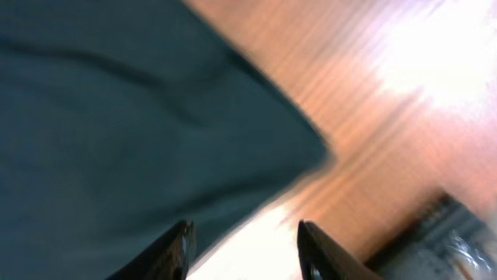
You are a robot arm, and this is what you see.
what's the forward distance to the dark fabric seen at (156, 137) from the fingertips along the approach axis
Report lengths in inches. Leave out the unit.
4.5
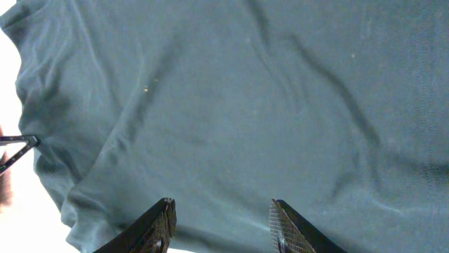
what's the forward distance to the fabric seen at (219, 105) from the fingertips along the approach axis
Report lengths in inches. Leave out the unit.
6.4
